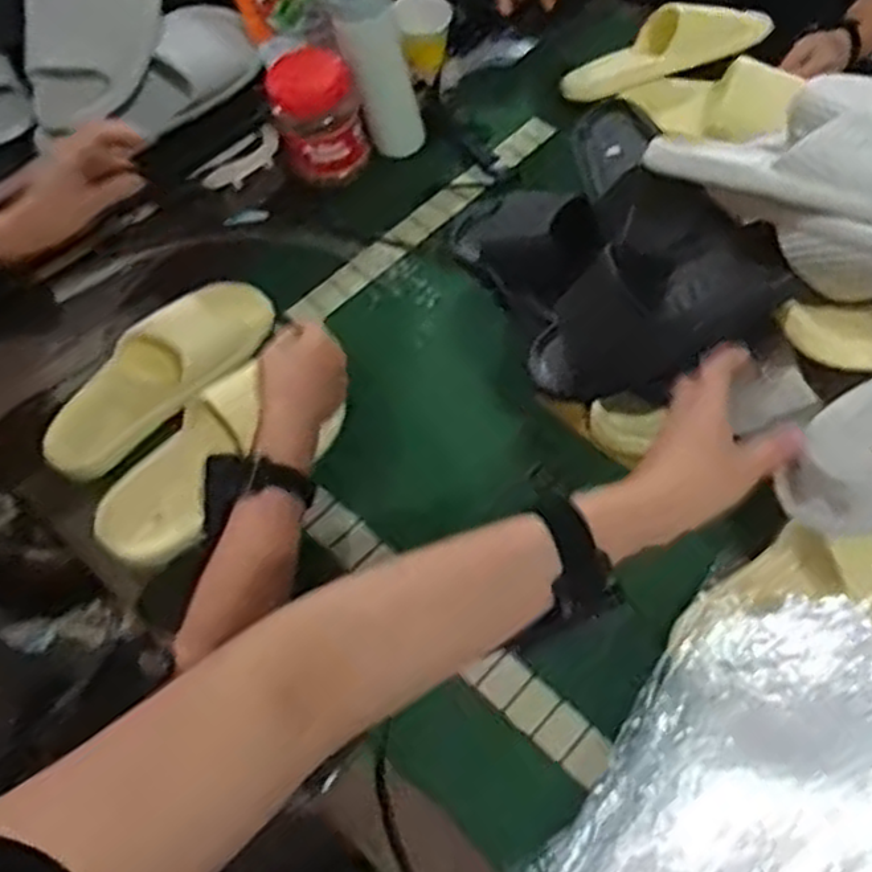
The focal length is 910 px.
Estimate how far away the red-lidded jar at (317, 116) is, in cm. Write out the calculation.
Edge pixels: (297, 48), (341, 184)
Real span ≈ 16.5 cm
Apparent span = √((341 − 297)² + (184 − 48)²) = 143 px
Depth = focal length × real span / apparent span = 910 × 16.5 / 143 = 105.0 cm
